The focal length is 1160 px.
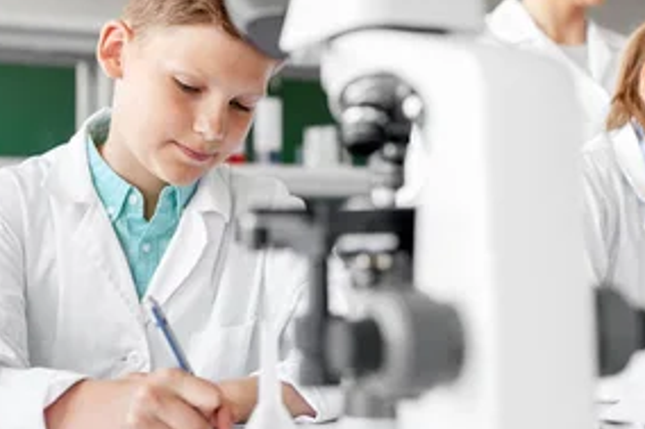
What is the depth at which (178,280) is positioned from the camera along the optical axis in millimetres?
1467

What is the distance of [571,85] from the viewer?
1.81 feet

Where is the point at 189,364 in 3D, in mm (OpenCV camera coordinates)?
(-155, 177, 1398)

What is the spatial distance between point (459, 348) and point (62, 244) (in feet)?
3.25

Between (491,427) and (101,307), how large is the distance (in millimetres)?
972

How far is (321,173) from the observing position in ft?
9.13

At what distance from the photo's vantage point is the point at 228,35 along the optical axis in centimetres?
128

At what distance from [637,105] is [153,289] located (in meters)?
0.81

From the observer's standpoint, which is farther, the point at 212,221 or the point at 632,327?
the point at 212,221

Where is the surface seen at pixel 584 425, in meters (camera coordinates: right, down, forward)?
(0.12, 0.10, 0.54)

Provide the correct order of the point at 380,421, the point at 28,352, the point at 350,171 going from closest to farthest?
the point at 380,421
the point at 28,352
the point at 350,171

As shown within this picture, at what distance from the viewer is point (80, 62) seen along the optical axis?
8.86 ft

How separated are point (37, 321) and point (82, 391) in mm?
421

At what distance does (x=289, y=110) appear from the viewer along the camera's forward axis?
197 inches

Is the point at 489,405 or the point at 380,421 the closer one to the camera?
the point at 489,405

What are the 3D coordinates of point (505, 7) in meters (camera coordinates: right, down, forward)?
(0.40, -0.46, 2.53)

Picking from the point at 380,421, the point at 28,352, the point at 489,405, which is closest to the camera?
the point at 489,405

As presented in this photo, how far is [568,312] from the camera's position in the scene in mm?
530

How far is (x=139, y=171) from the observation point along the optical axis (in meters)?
1.51

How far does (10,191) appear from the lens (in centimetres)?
144

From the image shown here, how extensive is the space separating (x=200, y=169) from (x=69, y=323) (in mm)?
244

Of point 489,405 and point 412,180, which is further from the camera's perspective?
point 412,180

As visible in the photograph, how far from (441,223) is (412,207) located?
0.05 metres
